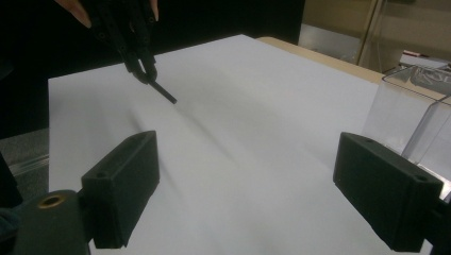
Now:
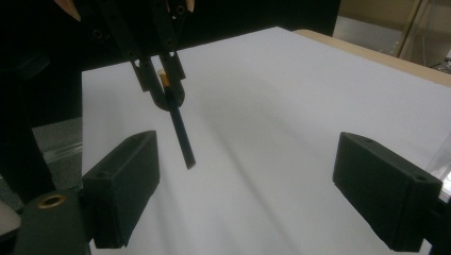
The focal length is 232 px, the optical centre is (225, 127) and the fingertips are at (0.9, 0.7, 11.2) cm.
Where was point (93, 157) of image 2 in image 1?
[61, 169]
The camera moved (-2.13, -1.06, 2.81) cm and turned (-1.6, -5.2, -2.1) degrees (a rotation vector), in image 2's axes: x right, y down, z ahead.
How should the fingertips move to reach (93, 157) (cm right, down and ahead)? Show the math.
Match in image 1: (61, 169)
Lens distortion: small
With the camera's turn undone = (61, 169) rotated by (1.6, 5.2, 2.1) degrees = (90, 155)
Shift in x = 90 - 93 = -3 px, too small to triangulate
Estimated depth ≈ 28.1 cm
Right of the camera = (x - centre x) * depth / focal length = (93 - 225) * 28.1 / 232 = -16.0 cm
Down from the camera = (y - centre y) * depth / focal length = (157 - 127) * 28.1 / 232 = 3.6 cm
Offset = (right, down, depth) - fingertips = (-16.0, 3.6, 28.1) - (0.9, 0.7, 11.2) = (-16.9, 2.9, 16.9) cm
Between the fingers? no
